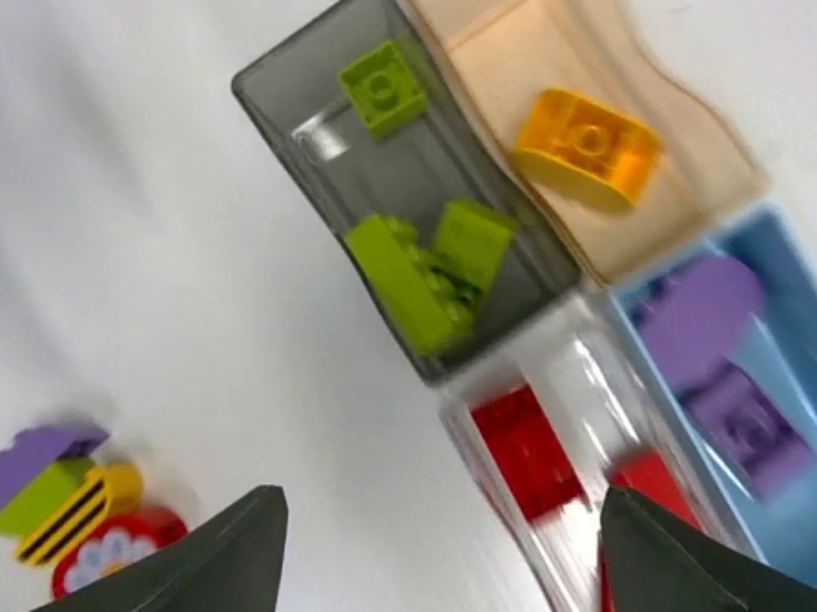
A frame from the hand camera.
In a mirrored copy of the camera image, which side of the red lego at 518,434 would the lime green lego at 389,97 appear on: left or right?

right

Which direction, left or right in the image, do you nudge the lime green lego at 389,97 to move it nearer the red lego at 518,434?

right

Which of the lime green lego at 389,97 or the red lego at 518,434 would a wiper moving downward from the image's top border reach sooner?

the lime green lego

